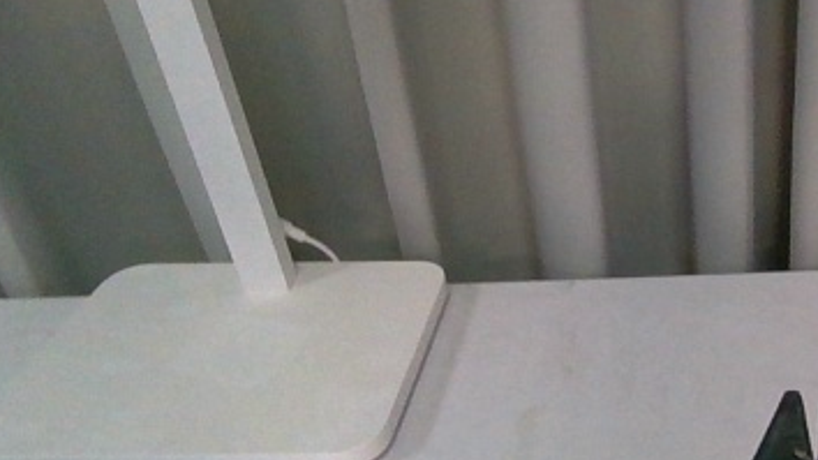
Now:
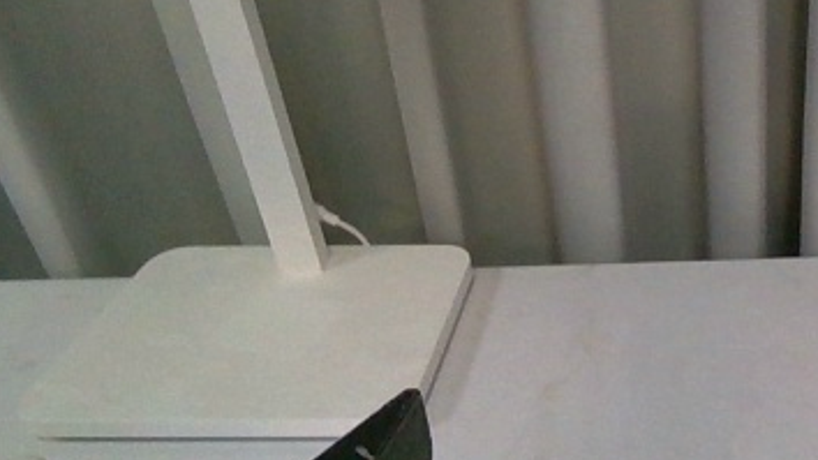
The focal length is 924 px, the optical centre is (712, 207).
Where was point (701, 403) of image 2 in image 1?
[686, 430]
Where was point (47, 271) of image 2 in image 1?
[3, 288]
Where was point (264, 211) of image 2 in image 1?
[226, 229]
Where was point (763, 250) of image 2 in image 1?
[752, 262]
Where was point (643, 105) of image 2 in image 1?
[626, 113]
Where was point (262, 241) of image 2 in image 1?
[225, 259]
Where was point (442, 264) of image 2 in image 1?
[415, 282]
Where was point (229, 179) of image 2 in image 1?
[192, 191]
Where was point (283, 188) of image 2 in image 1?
[245, 205]
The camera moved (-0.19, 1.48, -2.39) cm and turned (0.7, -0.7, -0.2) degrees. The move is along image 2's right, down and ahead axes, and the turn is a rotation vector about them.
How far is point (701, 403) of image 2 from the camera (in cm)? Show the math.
In image 1: (686, 430)
Lens distortion: small
With the camera's turn undone = (686, 430) rotated by (-0.7, 0.7, 0.2) degrees = (696, 442)
Shift in y = 442 - 403 = 39 px
Pixels from centre = 442 - 207 = 235 px
Depth = (focal length * move down - pixels from centre * move ahead) / shift = (924 * 1.48 - 235 * (-2.39)) / 39 = (1367.52 - (-561.65)) / 39 = 1929.17 / 39 = 49.5 cm
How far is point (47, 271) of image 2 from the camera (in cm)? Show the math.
In image 1: (3, 288)
Lens distortion: too large to triangulate
Depth by eye ~ 65.4 cm
